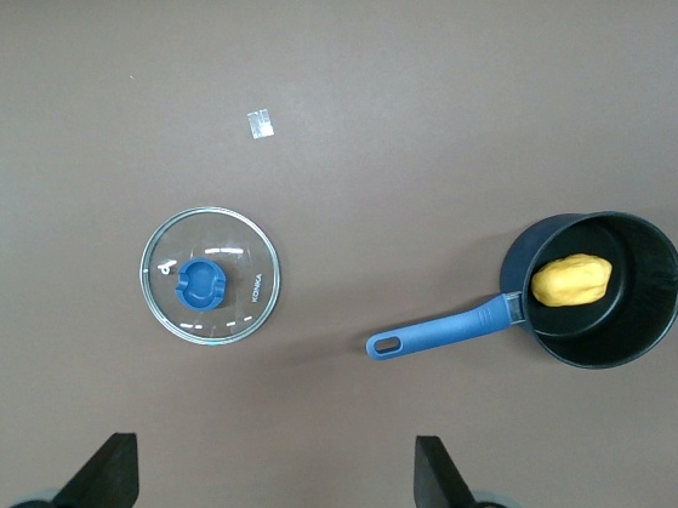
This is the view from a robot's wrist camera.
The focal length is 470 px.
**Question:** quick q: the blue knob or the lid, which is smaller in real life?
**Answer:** The blue knob.

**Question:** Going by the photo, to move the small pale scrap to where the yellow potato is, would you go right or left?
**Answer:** Right.

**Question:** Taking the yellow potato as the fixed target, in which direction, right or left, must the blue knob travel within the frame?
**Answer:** Right.

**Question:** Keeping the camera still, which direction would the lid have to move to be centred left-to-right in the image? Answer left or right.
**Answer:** Right.

